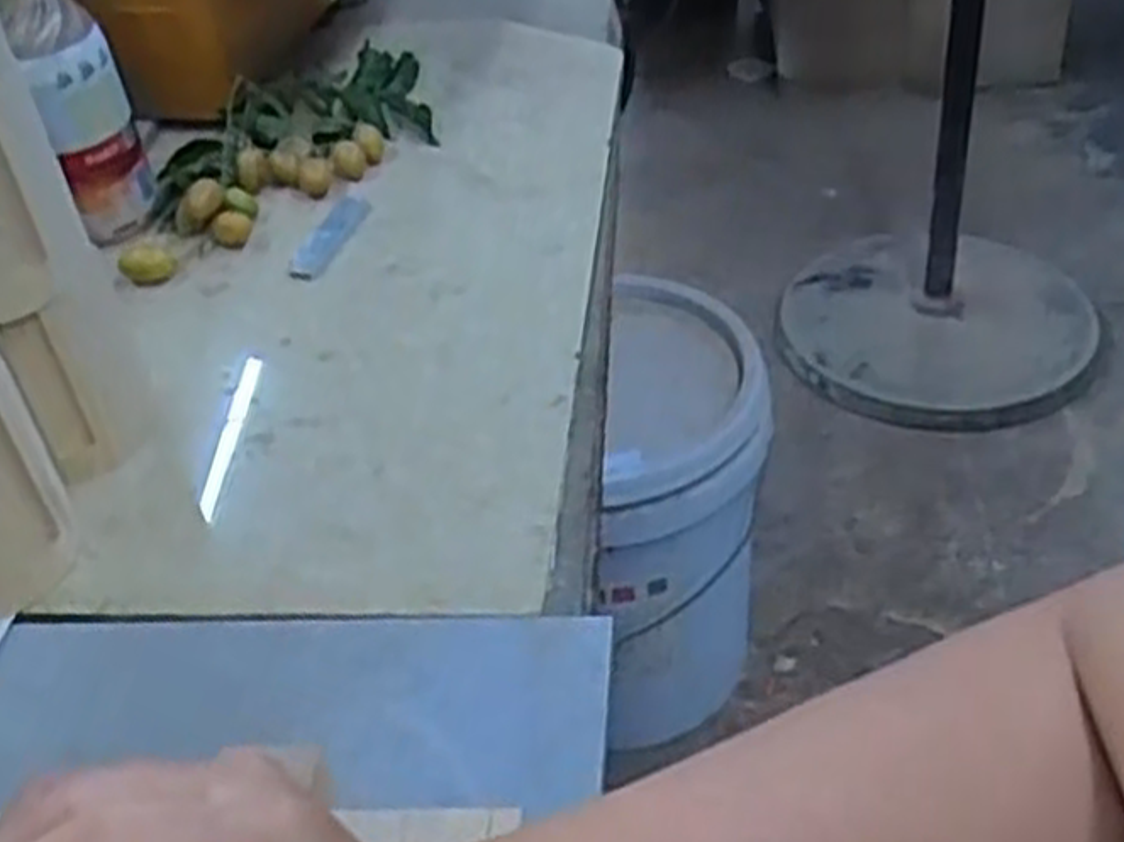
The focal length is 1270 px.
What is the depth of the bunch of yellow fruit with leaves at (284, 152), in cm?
80.2
